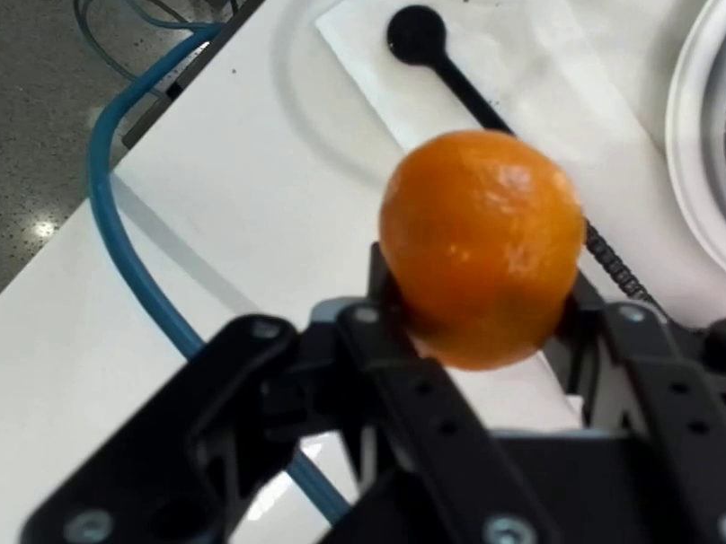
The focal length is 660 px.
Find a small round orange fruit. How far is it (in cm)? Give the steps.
Pixel: (482, 248)
Endpoints: (446, 133), (526, 356)
Span in the image = √((526 - 446)² + (356 - 133)²) = 237 px
Real span ≈ 5.3 cm
Distance = focal length · real span / span in the image = 660 · 5.3 / 237 = 14.8 cm
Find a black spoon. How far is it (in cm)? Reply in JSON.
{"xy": [418, 36], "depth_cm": 24.1}
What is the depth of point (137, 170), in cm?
25.8
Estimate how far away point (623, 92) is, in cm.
24.7
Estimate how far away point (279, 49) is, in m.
0.25
